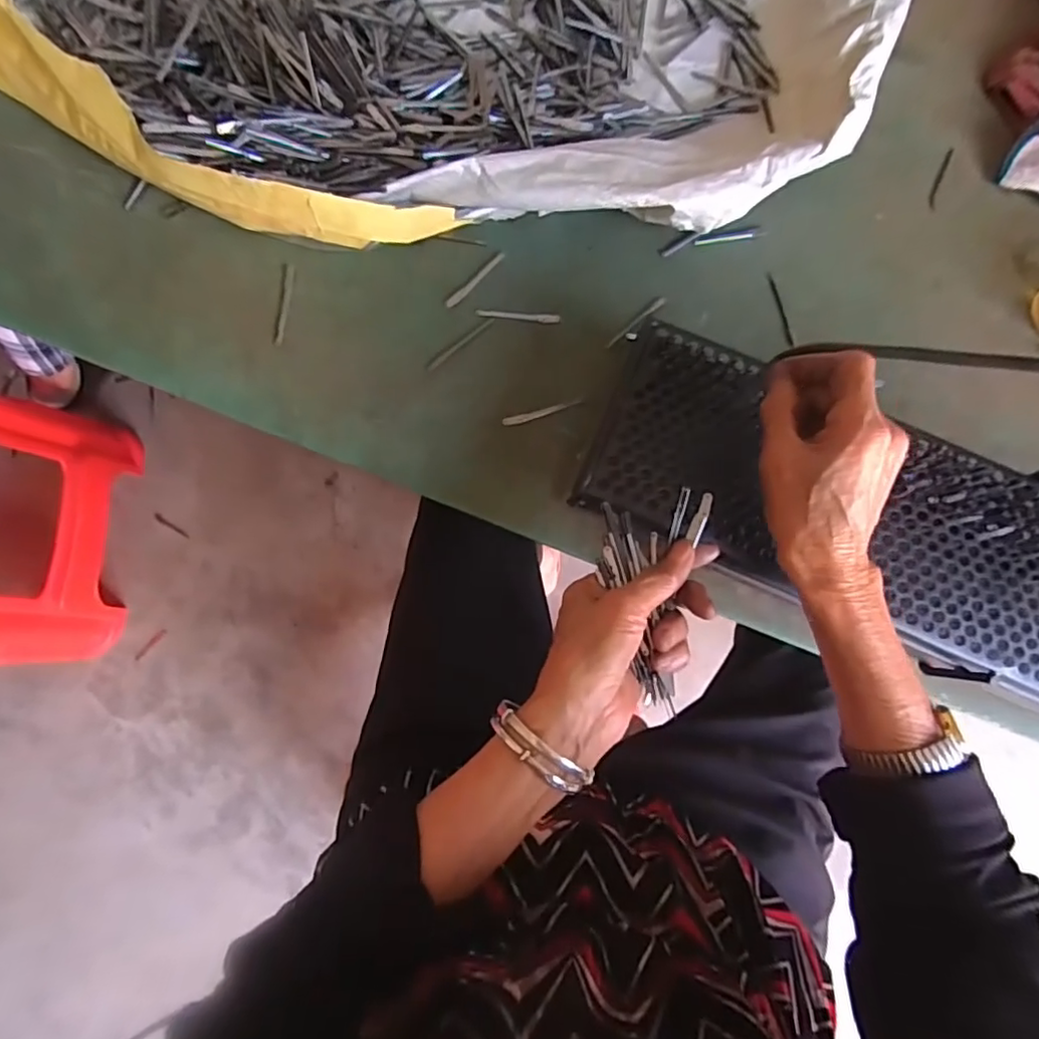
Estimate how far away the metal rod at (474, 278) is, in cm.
48.2
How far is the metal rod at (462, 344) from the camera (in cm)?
46.1
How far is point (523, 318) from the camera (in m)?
0.481
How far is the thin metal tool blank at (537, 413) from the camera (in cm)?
46.9
